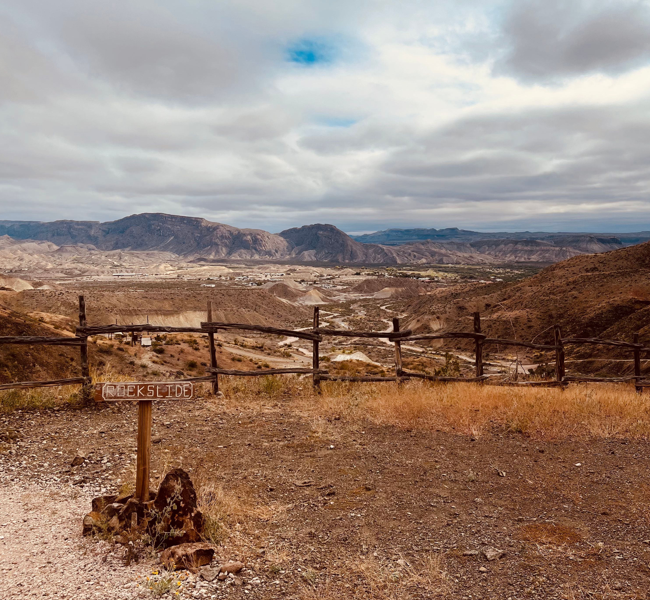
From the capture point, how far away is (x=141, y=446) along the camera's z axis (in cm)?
466

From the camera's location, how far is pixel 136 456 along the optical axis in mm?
5530

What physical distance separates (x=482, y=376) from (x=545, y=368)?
77.2 feet

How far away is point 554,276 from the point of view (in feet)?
208

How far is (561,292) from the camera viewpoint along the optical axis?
179 feet

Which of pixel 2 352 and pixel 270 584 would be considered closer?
pixel 270 584

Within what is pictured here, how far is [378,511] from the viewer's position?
521 centimetres

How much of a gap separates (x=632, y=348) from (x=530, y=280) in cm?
5792

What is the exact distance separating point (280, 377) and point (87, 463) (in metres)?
5.58

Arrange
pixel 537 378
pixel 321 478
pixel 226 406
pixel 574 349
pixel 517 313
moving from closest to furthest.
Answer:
pixel 321 478 → pixel 226 406 → pixel 537 378 → pixel 574 349 → pixel 517 313

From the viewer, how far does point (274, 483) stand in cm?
593

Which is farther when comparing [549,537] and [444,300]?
[444,300]

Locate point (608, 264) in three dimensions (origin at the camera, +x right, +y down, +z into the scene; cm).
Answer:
(3770, -466, 6024)

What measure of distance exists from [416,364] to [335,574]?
31740 mm

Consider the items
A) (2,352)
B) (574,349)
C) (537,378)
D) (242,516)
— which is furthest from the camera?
(574,349)

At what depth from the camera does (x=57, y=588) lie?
151 inches

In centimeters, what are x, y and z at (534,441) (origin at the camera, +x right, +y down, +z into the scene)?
(343, 232, 740)

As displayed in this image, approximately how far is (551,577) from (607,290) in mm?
54748

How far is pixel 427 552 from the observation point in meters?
4.42

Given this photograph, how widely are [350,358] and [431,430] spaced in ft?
99.4

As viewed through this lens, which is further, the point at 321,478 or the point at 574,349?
the point at 574,349

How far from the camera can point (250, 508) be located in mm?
5219

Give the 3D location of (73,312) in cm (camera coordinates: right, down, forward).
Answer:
(-3334, 170, 5997)
